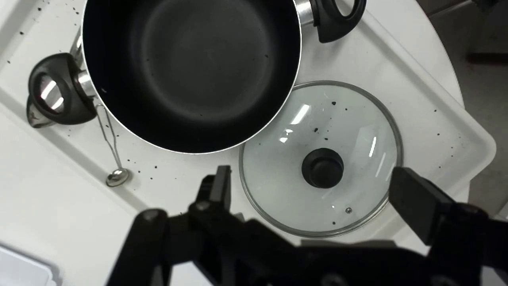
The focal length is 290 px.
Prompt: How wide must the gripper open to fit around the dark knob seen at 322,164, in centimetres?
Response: About 6.2 centimetres across.

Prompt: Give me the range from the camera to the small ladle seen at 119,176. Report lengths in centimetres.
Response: The depth is 47.3 centimetres.

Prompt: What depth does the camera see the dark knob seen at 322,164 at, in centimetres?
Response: It's 44.1 centimetres away.

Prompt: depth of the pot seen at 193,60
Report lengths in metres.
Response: Estimated at 0.441 metres.

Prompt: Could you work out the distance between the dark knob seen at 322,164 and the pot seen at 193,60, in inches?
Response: I'd say 9.9 inches.

